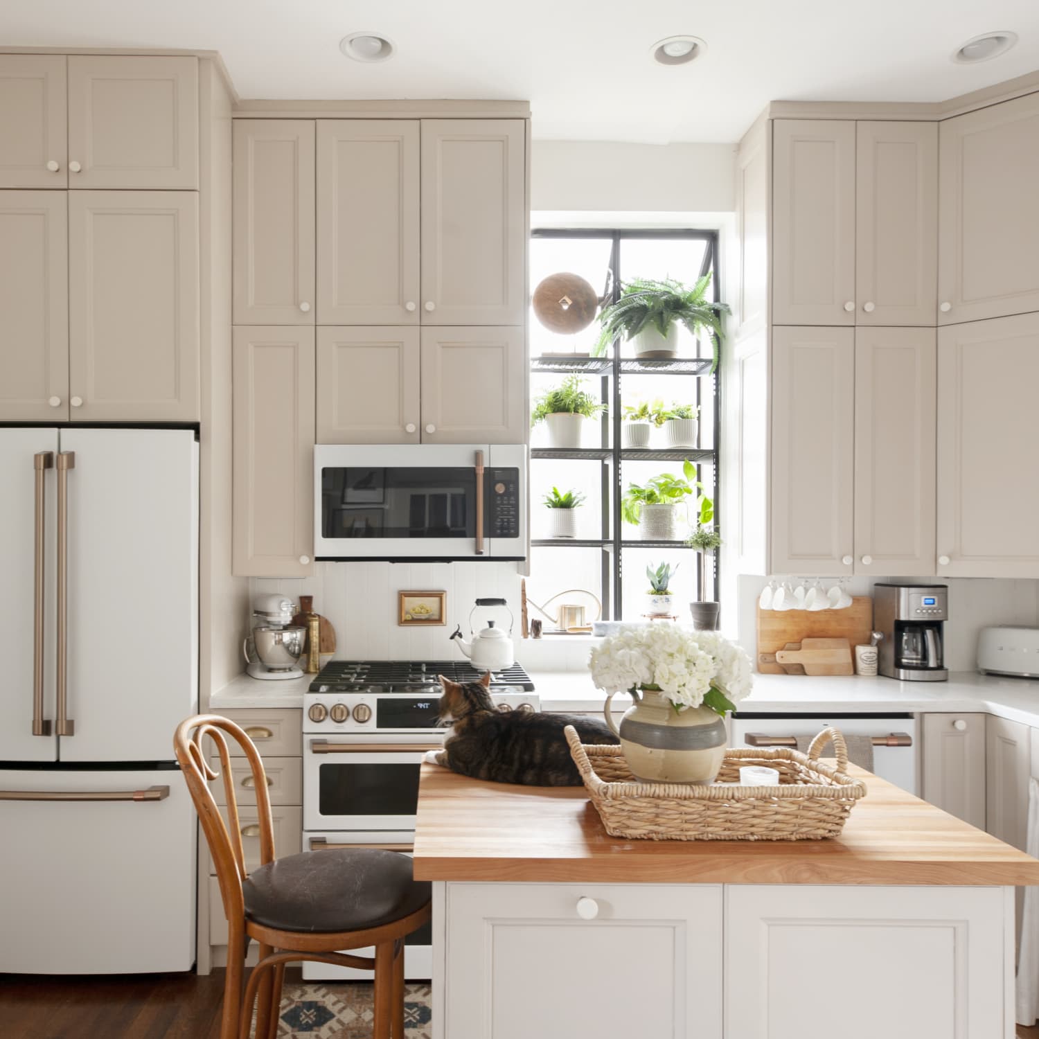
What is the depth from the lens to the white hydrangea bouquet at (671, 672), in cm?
132.0
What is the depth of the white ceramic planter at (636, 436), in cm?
342.6
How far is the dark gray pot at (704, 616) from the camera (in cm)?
325.4
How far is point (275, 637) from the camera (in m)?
2.934
